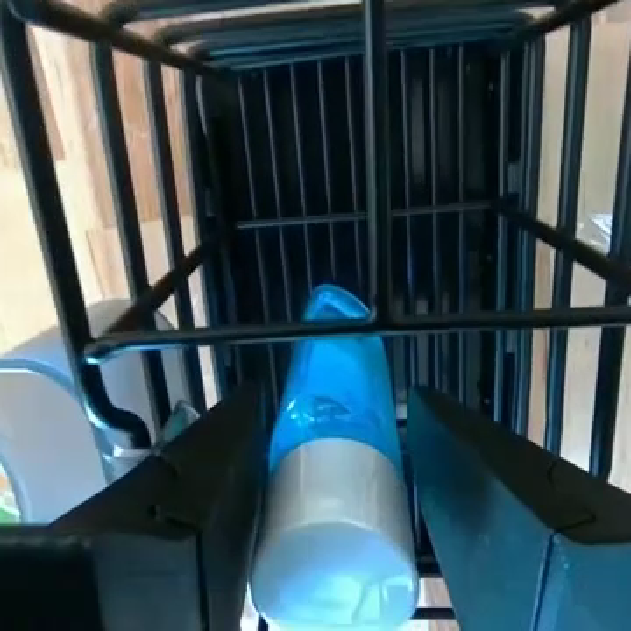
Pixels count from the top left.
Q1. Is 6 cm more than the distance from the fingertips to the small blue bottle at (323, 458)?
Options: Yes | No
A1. Yes

